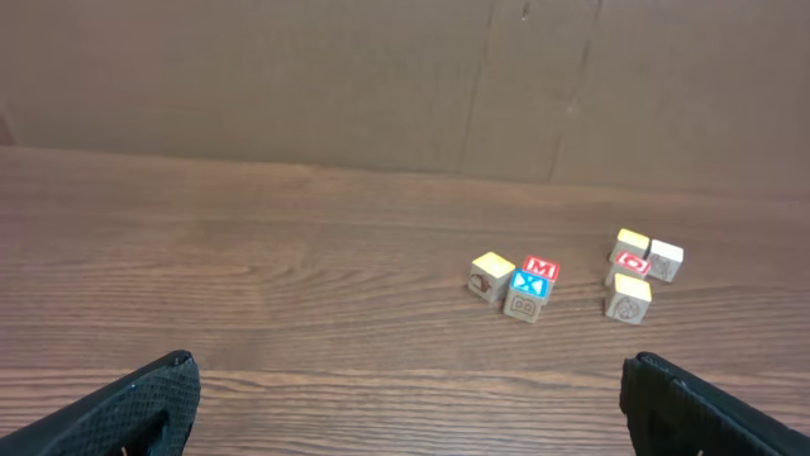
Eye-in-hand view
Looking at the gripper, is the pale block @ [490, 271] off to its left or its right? right
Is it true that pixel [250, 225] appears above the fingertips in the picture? yes
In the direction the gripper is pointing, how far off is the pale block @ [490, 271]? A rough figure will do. 25 centimeters
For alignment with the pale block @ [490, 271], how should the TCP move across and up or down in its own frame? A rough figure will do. 8 centimeters right; 13 centimeters down
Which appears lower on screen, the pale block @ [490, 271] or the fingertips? the fingertips
